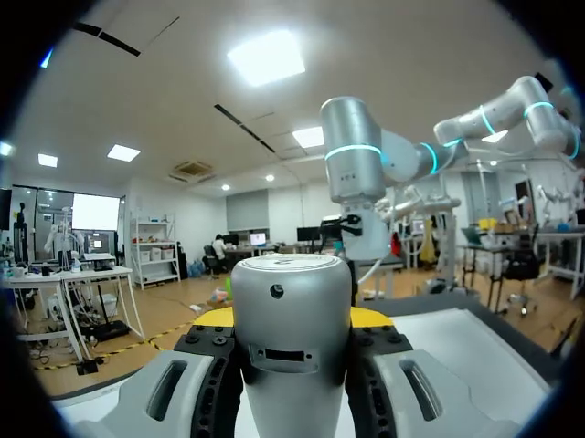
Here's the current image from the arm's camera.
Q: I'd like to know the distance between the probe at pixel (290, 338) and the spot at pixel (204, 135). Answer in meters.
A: 3.266 meters
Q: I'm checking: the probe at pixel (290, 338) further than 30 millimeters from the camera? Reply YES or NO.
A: YES
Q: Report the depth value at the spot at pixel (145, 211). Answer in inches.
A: 141.8 inches
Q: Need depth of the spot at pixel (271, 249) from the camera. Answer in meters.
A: 4.911 meters
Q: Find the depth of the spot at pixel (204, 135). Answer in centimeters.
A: 258.3 centimeters
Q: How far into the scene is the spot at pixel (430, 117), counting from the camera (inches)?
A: 83.9 inches
